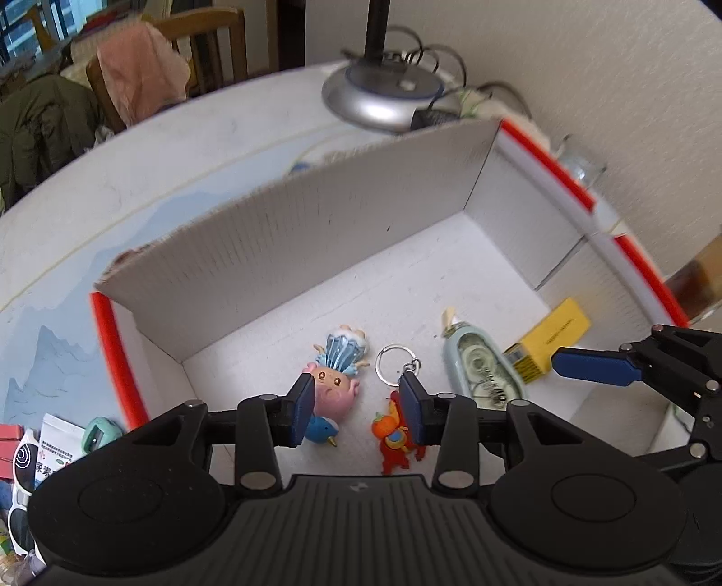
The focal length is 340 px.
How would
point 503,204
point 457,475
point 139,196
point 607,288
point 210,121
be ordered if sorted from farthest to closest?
point 210,121 → point 139,196 → point 503,204 → point 607,288 → point 457,475

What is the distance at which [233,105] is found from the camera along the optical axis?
1.205 feet

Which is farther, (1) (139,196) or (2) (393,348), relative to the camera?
(1) (139,196)

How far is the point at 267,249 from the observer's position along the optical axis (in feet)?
0.606

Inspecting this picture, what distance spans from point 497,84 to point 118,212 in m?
0.582

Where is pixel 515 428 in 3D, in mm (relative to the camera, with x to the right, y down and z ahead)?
(42, 34, 79)

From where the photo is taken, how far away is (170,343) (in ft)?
0.622

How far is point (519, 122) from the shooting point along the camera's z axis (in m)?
0.386

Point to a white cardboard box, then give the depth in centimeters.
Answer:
(361,217), 21.6 centimeters

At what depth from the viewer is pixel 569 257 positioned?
0.221 m

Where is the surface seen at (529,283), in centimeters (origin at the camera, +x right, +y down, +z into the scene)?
(15.1, -1.5, 27.0)

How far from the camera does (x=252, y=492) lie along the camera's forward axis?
0.056 metres

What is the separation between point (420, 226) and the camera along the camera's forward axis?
277 millimetres

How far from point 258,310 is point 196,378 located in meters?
0.067

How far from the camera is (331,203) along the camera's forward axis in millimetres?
188

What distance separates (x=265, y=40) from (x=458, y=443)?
7.290 ft

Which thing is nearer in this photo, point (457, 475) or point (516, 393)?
point (457, 475)

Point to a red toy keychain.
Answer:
(393, 433)

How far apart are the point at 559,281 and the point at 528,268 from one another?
0.108 ft
